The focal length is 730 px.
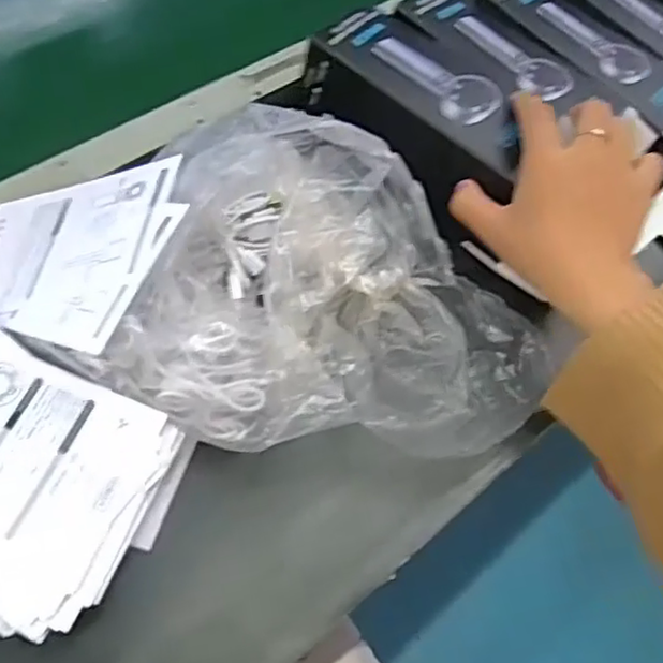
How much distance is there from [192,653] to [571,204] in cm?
30.8

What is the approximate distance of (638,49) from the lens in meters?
0.526

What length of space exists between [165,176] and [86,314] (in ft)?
0.297

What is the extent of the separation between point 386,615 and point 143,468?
864mm

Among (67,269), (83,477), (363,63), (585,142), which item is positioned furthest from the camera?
(363,63)

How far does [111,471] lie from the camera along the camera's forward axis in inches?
13.38

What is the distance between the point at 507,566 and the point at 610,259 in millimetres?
753

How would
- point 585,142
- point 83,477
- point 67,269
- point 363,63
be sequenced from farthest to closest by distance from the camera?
point 363,63
point 585,142
point 67,269
point 83,477

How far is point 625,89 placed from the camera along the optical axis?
0.508 m

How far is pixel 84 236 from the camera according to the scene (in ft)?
1.286

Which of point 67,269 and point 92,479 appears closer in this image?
point 92,479

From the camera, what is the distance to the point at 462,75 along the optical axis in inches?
18.92

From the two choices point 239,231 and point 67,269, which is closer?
point 67,269

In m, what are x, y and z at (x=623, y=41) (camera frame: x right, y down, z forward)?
(0.210, -0.209, 0.527)

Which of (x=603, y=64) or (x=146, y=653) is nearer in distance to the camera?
(x=146, y=653)

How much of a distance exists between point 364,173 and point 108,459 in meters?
0.207

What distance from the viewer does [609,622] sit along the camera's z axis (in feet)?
3.184

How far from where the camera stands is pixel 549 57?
50.6 cm

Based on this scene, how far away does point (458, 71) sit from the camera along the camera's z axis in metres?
0.483

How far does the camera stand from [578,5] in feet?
1.765

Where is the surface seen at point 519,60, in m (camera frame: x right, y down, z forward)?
(0.129, -0.186, 0.500)

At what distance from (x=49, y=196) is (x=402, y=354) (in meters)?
0.232

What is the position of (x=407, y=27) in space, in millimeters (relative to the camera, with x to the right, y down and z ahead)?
(51, -208, 493)
